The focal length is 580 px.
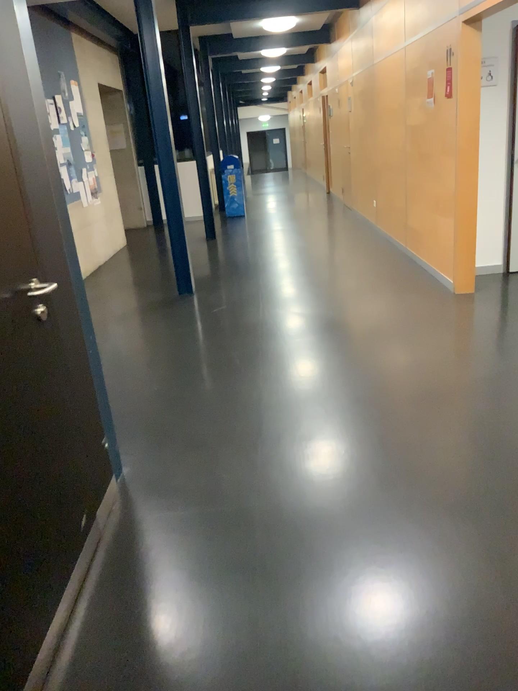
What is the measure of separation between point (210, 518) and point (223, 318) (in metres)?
2.56

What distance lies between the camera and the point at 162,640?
1722mm

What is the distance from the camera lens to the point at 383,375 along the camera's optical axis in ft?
11.1

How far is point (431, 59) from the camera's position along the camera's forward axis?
4633 mm

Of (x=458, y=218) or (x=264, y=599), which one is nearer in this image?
(x=264, y=599)

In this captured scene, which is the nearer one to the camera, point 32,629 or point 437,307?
point 32,629

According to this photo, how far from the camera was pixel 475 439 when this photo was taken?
2.61m

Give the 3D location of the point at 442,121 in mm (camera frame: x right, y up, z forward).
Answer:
(1482, 1736, 4617)

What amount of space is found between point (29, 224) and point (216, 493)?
1.30 m

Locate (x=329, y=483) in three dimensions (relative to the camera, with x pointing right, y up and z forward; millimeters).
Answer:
(298, -607, 2404)

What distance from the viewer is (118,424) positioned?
3094mm

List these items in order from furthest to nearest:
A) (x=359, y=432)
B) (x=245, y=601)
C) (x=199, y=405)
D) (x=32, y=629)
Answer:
(x=199, y=405)
(x=359, y=432)
(x=245, y=601)
(x=32, y=629)

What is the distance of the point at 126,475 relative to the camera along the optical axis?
2621 millimetres

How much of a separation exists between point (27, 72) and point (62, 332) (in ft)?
2.74

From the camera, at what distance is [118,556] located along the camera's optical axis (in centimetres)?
210

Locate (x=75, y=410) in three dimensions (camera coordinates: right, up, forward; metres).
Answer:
(-0.66, -0.26, 2.09)

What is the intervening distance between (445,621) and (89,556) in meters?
1.23

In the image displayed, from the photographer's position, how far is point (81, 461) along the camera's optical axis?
210 cm

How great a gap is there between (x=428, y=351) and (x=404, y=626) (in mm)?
2198

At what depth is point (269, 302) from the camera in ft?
16.3

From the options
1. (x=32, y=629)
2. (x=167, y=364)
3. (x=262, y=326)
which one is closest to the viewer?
(x=32, y=629)

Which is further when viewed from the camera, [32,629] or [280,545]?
[280,545]

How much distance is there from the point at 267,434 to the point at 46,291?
4.51ft
